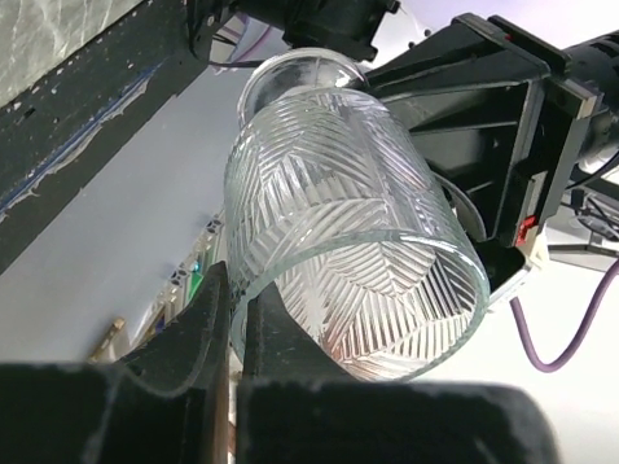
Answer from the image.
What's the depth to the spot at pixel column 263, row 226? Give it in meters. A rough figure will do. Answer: 0.12 meters
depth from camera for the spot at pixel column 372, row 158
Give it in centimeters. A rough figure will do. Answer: 13 centimeters
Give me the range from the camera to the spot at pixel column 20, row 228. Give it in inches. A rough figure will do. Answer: 13 inches
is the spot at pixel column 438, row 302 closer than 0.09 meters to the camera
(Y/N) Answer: N
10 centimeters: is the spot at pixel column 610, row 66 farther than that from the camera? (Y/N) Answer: Y
